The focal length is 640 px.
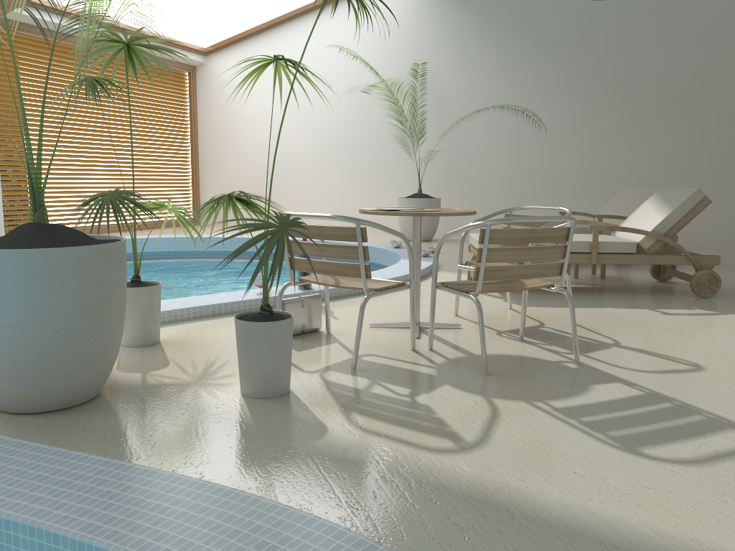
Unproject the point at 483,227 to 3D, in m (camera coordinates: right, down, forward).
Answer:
(1.85, -0.76, 10.17)

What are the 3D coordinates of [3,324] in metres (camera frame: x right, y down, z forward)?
(-1.28, 0.17, 2.24)

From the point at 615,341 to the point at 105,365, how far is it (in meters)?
2.67

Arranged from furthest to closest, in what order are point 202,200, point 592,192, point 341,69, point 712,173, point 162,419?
point 202,200 > point 341,69 > point 592,192 > point 712,173 > point 162,419

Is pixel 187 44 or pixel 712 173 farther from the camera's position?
pixel 187 44

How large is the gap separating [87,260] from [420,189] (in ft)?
24.7

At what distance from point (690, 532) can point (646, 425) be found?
765 mm

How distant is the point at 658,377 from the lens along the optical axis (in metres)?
2.95

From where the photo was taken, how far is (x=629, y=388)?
2788mm

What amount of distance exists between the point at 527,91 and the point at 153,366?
8083 millimetres

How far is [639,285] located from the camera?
5576 mm

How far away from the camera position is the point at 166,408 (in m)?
2.50

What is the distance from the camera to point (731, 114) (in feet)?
28.2

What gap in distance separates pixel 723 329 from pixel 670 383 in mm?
1366

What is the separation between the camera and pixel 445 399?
2.62 m

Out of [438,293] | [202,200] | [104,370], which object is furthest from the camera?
[202,200]

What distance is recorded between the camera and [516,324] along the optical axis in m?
4.02

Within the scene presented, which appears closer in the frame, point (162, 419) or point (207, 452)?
point (207, 452)

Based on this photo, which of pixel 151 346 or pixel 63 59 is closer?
pixel 151 346

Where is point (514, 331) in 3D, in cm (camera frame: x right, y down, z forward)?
(89, 34, 384)

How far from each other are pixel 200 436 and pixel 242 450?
0.67ft

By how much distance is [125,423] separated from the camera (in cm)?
234

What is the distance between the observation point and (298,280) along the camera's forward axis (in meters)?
3.44
